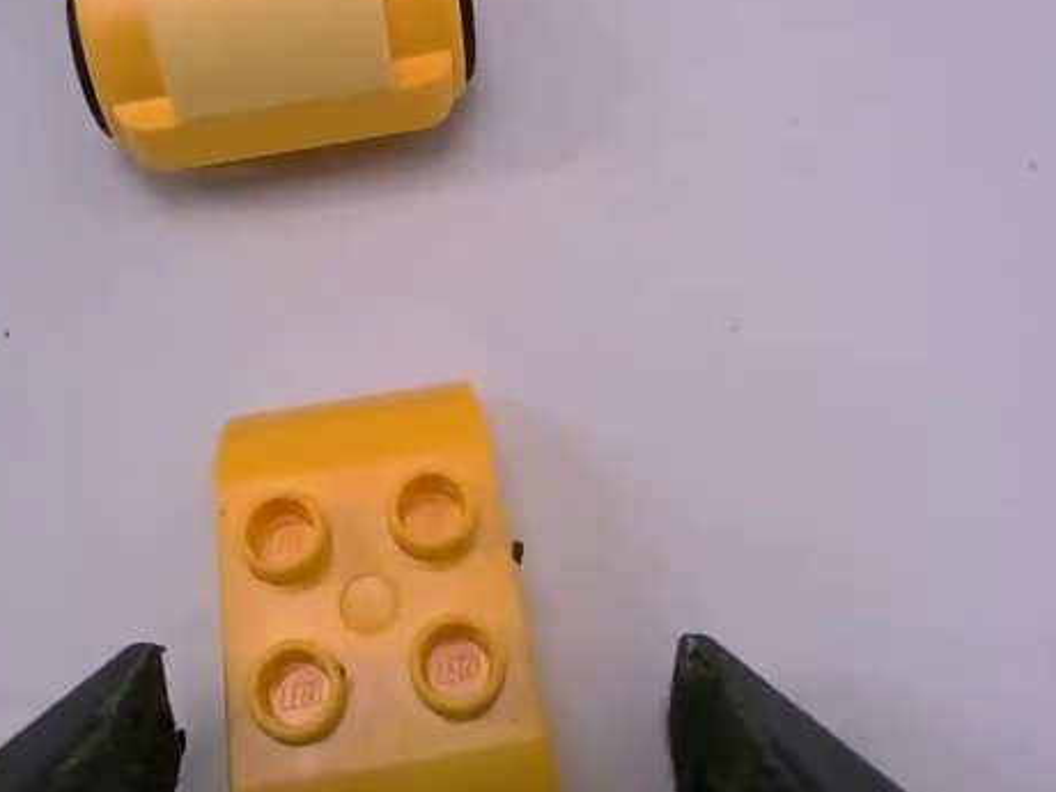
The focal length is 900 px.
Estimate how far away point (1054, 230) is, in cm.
13.5
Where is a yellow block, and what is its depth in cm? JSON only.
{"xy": [391, 740], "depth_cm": 8.4}
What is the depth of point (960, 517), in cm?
11.4
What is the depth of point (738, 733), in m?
0.074
